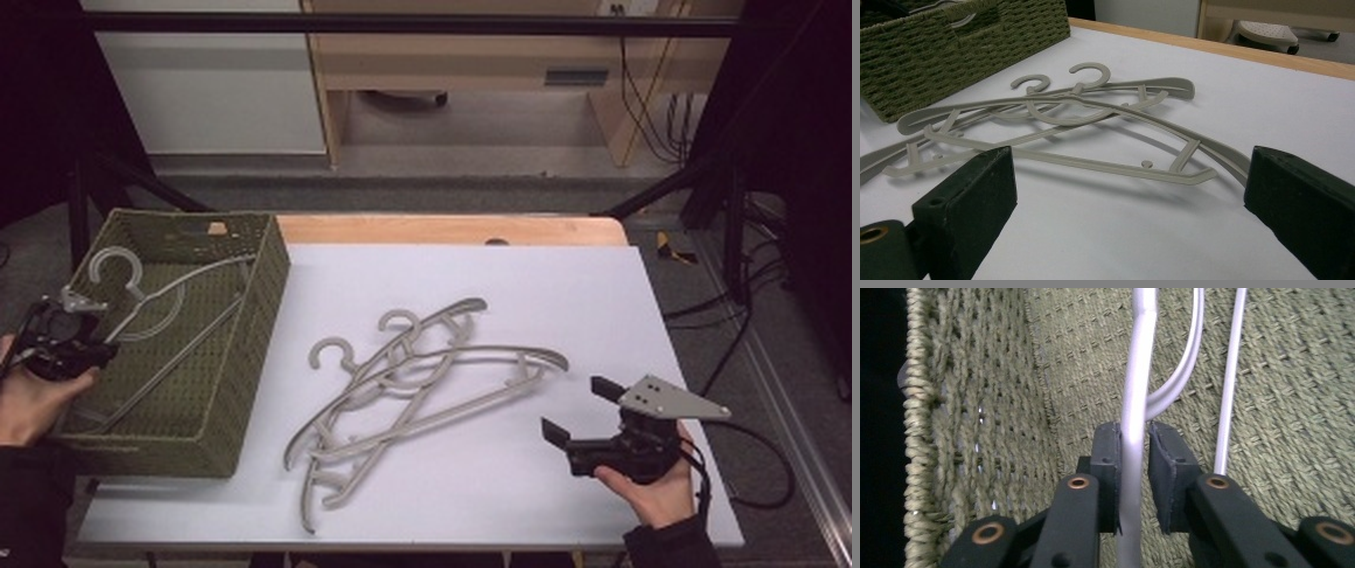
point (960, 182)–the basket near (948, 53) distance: 16.3 inches
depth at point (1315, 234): 2.6 inches
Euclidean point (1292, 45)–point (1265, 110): 66.6 inches
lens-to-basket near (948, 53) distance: 15.5 inches
